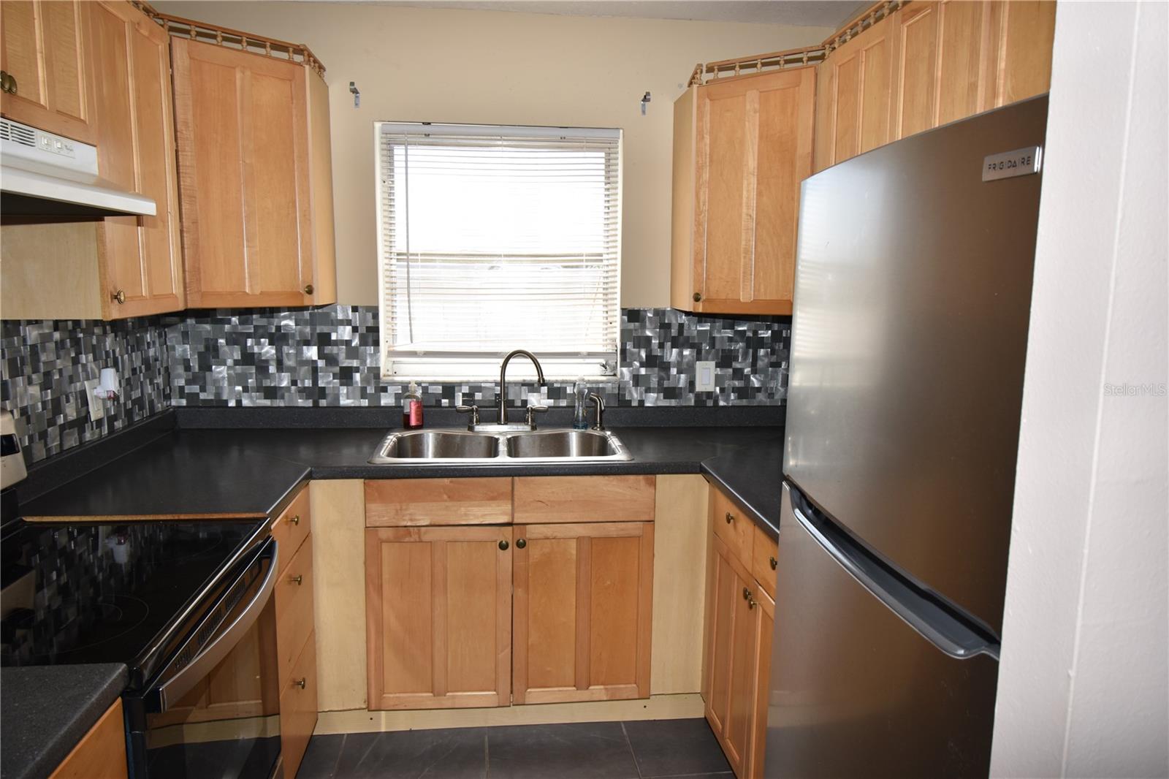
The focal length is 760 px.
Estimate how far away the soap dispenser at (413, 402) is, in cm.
280.3
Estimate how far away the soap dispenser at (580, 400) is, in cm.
285.9
